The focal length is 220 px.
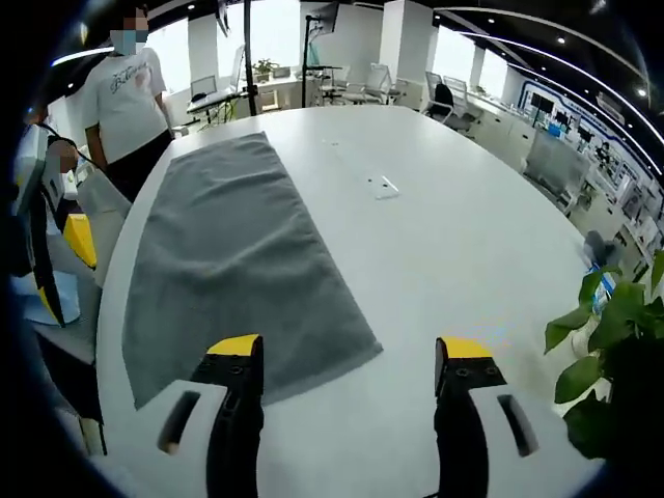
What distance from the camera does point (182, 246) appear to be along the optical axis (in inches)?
11.50

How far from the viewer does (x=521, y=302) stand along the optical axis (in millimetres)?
242

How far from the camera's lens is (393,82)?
3174 mm

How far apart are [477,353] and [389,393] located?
0.144 metres

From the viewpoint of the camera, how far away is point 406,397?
174mm

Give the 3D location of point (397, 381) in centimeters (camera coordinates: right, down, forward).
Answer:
(5.9, 14.3, 18.7)

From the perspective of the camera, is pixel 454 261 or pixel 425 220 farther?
pixel 425 220

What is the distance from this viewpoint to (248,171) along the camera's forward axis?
17.44 inches

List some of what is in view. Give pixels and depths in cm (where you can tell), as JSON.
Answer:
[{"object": "person", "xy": [125, 93]}, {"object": "towel", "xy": [233, 249], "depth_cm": 29.4}, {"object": "leafy plant", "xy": [612, 342]}]

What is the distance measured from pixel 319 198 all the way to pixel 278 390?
0.306m

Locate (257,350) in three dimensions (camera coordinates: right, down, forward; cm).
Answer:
(-3.8, 5.0, 8.8)

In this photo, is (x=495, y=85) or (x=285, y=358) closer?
(x=285, y=358)

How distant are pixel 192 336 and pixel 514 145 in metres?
2.716

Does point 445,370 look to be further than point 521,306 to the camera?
No

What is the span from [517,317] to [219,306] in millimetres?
405

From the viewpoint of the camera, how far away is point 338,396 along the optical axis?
0.177 m

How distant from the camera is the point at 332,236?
0.321m

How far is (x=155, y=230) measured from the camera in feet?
1.030
